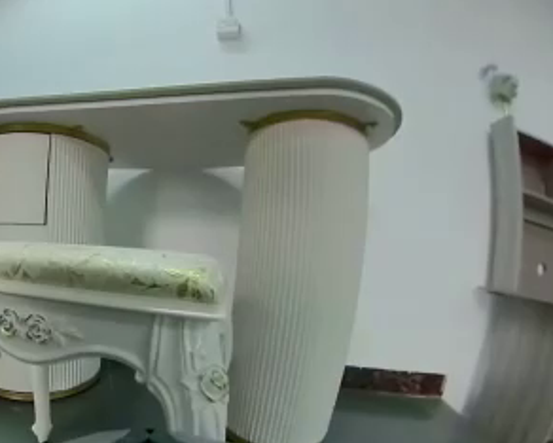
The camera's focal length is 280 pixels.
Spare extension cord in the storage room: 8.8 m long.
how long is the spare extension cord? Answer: The spare extension cord is 8.8 m long.
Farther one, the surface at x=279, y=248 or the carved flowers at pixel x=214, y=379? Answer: The surface at x=279, y=248 is the more distant one.
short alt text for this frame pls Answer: Ornate white furniture against a pale wall
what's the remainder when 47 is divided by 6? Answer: The remainder is 5.
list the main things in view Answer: desk, padded stool, wall, grey cabinet, reddish-brown strip
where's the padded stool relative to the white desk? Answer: in front of it
